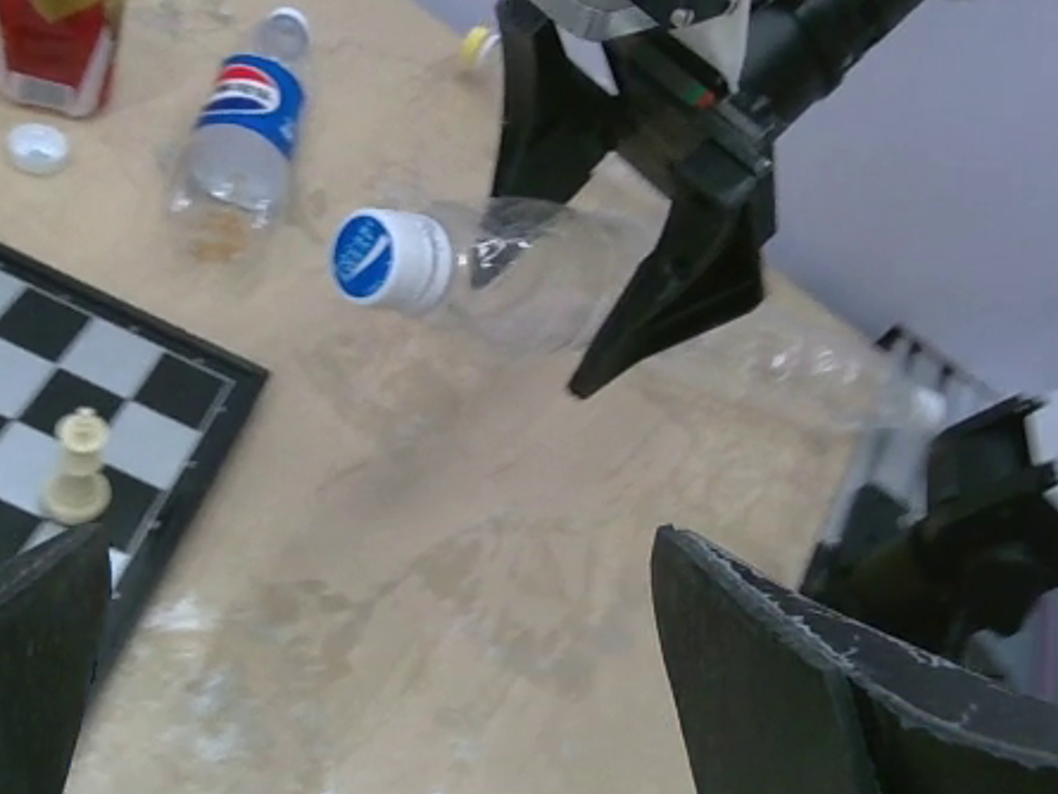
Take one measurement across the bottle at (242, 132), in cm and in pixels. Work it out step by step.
Actual size ≈ 5.6 cm
Edge pixels: (201, 113), (294, 156)
Apparent size = √((294 - 201)² + (156 - 113)²) = 102 px
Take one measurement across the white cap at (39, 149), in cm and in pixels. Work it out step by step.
Actual size ≈ 3.1 cm
Edge pixels: (8, 149), (67, 149)
Apparent size = 67 - 8 = 59 px
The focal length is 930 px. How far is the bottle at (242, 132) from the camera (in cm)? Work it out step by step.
Depth = focal length × actual size / apparent size = 930 × 5.6 / 102 = 51.1 cm
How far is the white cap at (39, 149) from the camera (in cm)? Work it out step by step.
Depth = focal length × actual size / apparent size = 930 × 3.1 / 59 = 48.9 cm
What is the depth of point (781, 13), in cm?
29.1
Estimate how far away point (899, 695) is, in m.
0.080
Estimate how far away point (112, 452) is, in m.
0.403
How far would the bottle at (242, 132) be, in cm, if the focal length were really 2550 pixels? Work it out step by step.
Depth = focal length × actual size / apparent size = 2550 × 5.6 / 102 = 140.0 cm
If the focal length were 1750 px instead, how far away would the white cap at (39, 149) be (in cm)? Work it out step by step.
Depth = focal length × actual size / apparent size = 1750 × 3.1 / 59 = 91.9 cm
